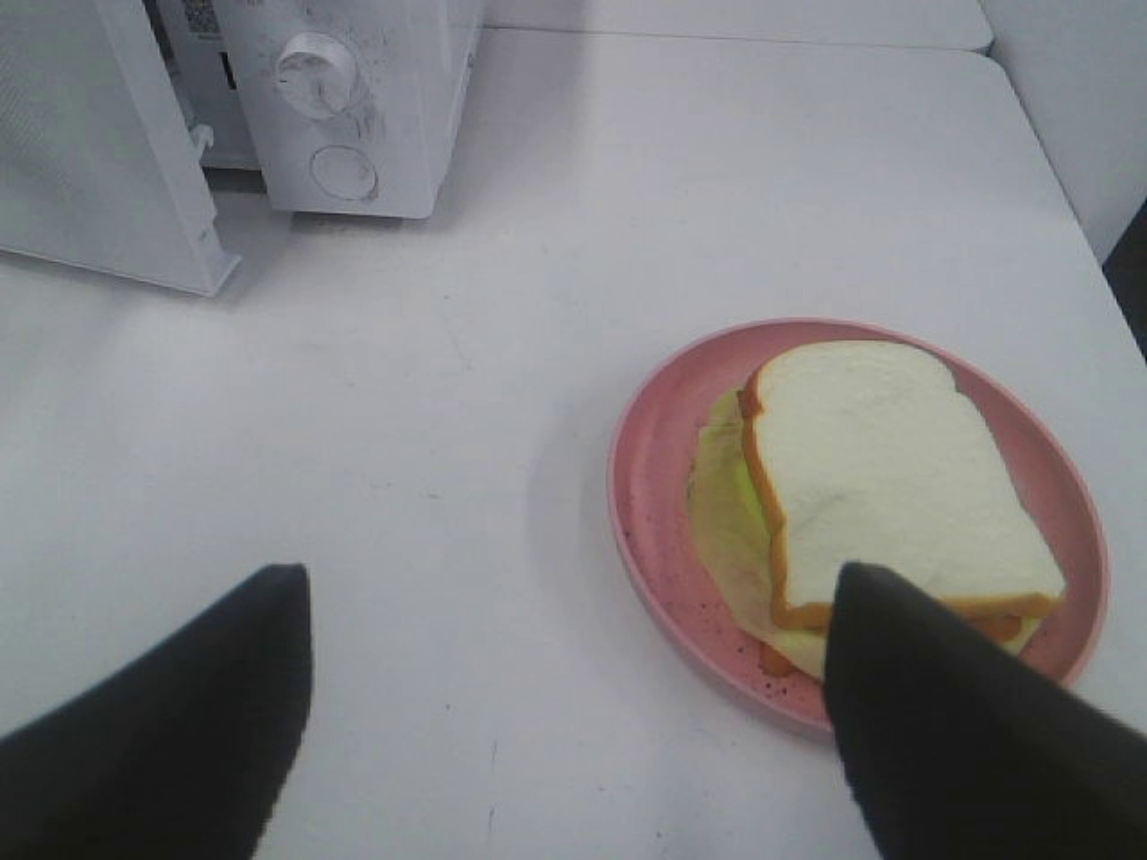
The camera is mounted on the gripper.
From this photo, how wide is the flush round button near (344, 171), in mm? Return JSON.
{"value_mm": 36}
